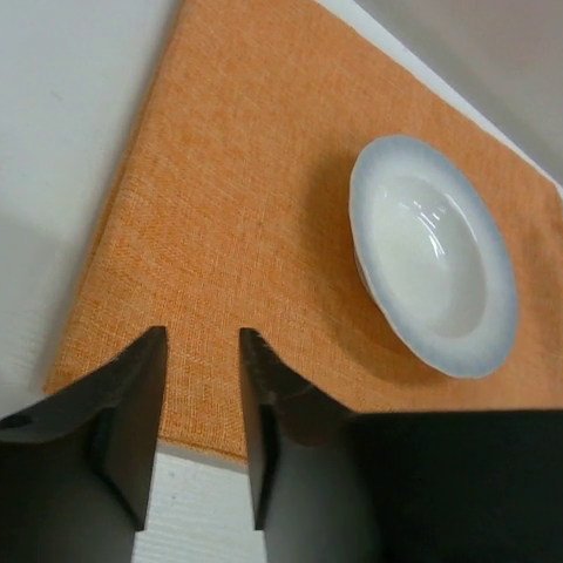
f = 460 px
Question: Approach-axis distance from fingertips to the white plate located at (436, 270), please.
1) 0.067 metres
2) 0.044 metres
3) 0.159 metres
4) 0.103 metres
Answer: 3)

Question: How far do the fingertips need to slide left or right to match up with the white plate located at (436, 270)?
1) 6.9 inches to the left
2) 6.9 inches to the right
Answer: 2)

